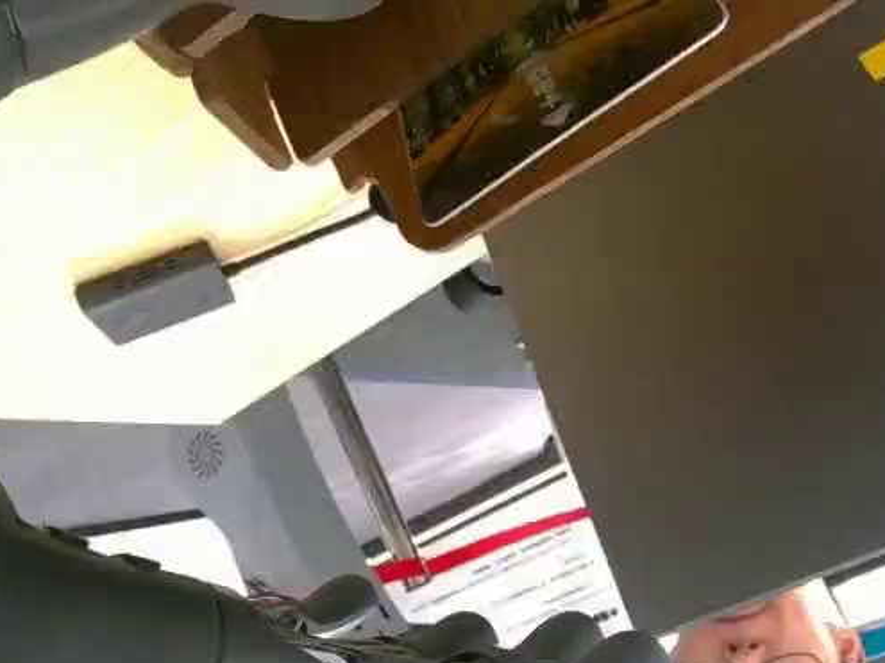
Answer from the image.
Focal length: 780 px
Give an estimate of the overall length of the sensor box at pixel 152,292. Round it. Use a full sentence. Lengthwise, the sensor box at pixel 152,292 comes in at around 7 centimeters.
Which one is closer to the lens, the card at pixel 547,81 or the sensor box at pixel 152,292, in this image? Use a full sentence. Out of the card at pixel 547,81 and the sensor box at pixel 152,292, closest to the camera is the card.
